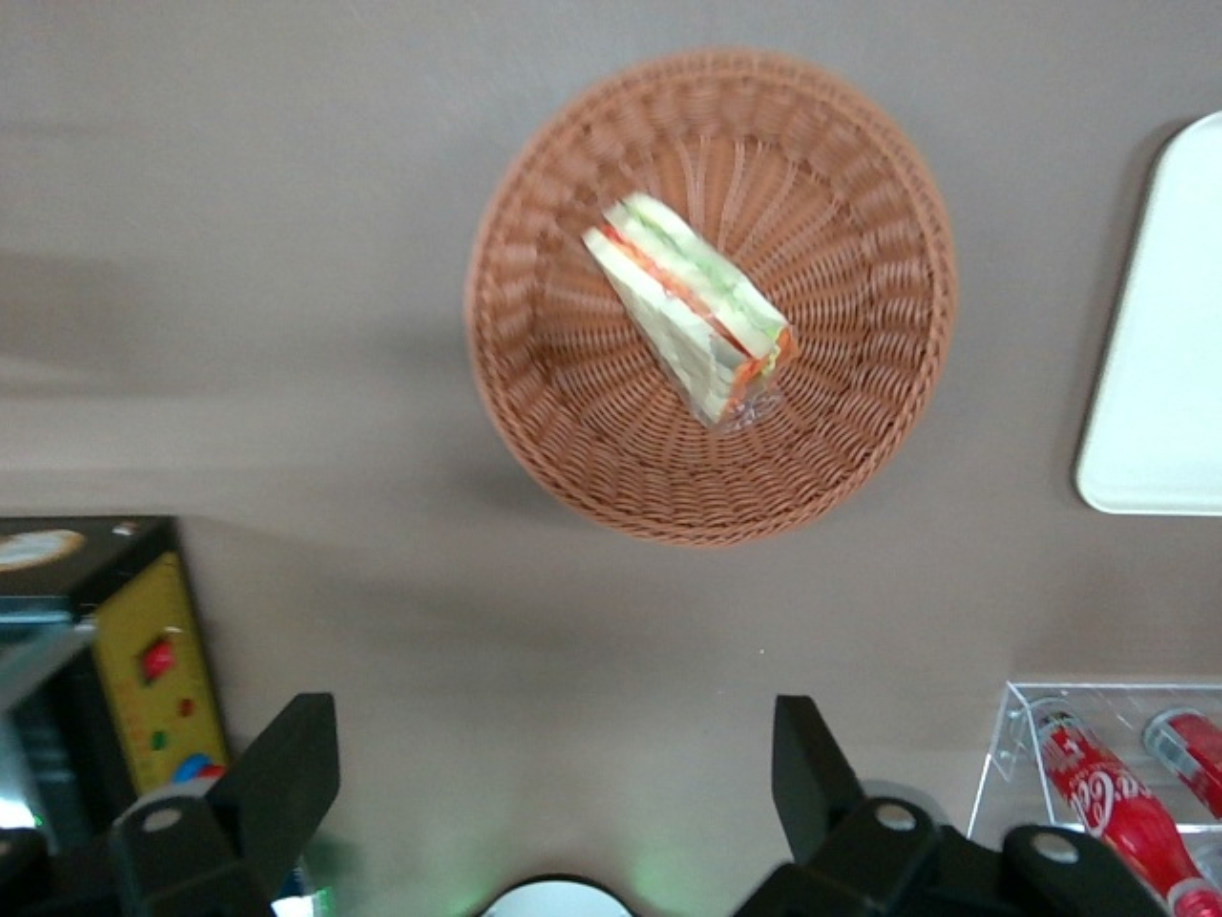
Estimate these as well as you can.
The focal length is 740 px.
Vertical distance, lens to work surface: 500mm.
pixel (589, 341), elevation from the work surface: 16mm.
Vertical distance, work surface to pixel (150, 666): 72mm.
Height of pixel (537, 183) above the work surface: 44mm.
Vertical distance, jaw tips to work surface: 364mm.
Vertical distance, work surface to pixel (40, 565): 84mm.
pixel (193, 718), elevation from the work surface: 42mm.
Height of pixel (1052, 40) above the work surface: 0mm.
